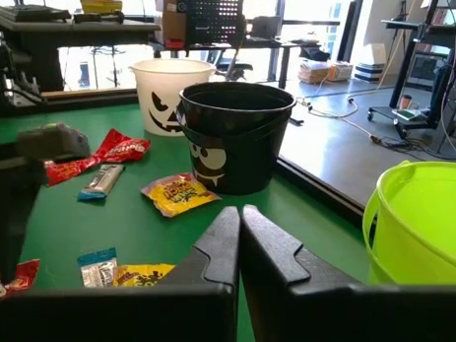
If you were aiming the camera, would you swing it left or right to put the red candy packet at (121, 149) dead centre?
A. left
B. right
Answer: A.
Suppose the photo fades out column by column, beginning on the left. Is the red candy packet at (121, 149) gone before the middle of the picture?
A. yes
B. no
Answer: A.
